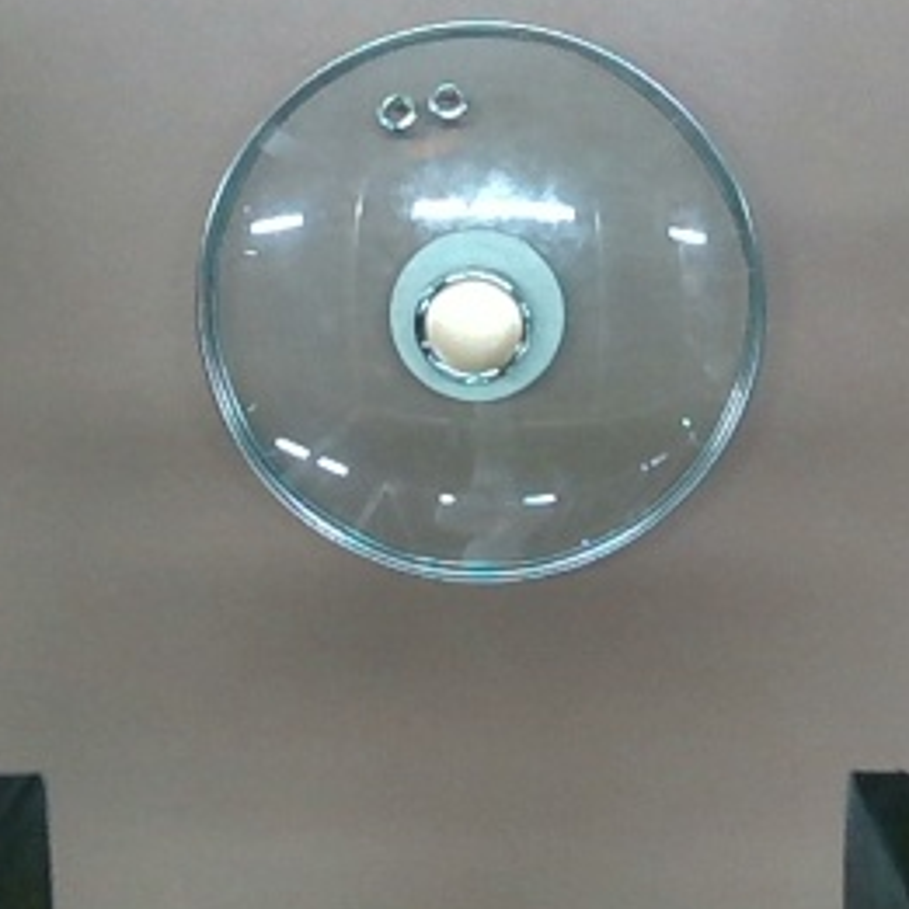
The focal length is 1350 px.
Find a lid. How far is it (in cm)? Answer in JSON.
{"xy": [482, 287], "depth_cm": 51.8}
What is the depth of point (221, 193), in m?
0.566
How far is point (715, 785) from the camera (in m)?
0.604
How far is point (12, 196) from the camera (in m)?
0.567
